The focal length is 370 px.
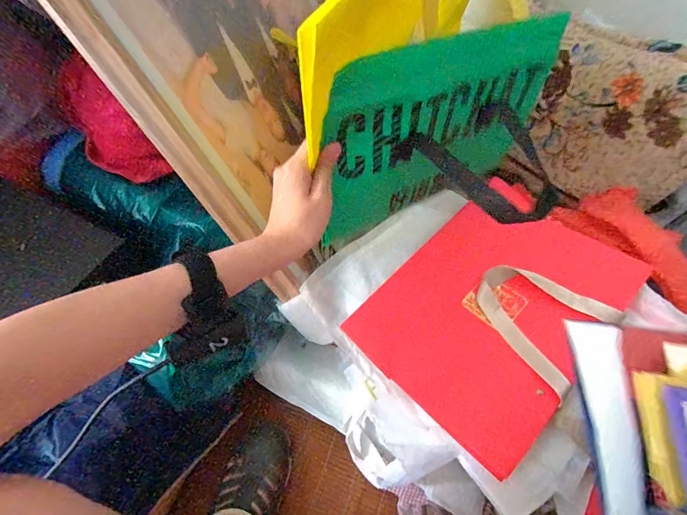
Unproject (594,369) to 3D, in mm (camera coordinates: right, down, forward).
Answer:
(203, 90, 298)

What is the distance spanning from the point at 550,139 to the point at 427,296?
1.455 ft

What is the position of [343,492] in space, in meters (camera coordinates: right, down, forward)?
(0.001, 0.366, 0.575)

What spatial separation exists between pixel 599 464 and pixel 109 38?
540 millimetres

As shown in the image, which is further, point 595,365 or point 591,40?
point 591,40

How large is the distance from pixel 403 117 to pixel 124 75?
27.4cm

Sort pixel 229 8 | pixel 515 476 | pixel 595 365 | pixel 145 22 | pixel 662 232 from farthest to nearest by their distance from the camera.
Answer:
pixel 662 232, pixel 229 8, pixel 145 22, pixel 515 476, pixel 595 365

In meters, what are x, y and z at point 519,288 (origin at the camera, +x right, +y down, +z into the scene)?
(0.236, 0.041, 0.493)

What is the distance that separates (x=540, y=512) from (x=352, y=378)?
0.281m

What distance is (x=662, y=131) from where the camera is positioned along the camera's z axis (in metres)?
0.626

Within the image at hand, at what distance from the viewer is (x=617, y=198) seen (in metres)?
0.656

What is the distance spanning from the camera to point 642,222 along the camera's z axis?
0.630 metres

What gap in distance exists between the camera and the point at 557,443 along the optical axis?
388 mm

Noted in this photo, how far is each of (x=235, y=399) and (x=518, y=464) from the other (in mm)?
372

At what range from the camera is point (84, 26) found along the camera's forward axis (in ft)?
1.093

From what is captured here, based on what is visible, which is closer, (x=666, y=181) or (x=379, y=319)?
(x=379, y=319)

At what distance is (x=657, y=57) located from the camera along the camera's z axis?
647mm

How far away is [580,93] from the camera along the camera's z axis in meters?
0.665

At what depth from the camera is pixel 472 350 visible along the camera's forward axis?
469 millimetres

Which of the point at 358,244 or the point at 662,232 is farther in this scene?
the point at 662,232

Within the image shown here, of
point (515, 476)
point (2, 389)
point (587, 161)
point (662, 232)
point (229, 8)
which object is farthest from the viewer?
point (587, 161)

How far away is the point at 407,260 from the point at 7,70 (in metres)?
0.629

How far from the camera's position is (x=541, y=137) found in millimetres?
711
